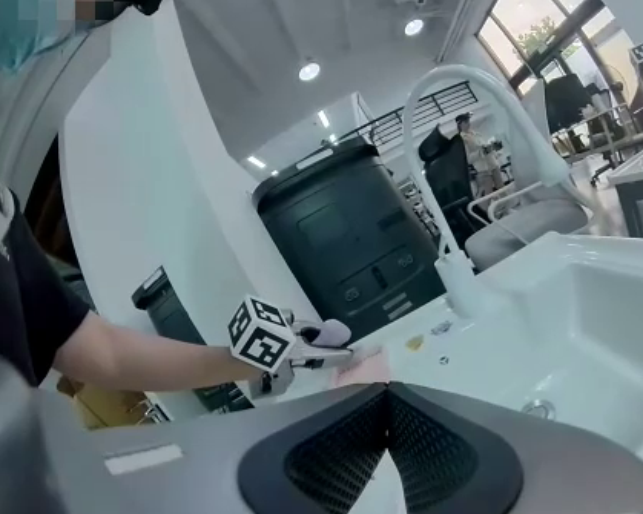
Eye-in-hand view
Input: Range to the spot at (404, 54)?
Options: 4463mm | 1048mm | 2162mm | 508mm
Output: 4463mm
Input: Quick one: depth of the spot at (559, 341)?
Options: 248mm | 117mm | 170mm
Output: 248mm
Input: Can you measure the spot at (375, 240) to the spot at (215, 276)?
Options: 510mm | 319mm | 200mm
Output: 510mm
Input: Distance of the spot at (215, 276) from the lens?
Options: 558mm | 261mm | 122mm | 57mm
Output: 558mm
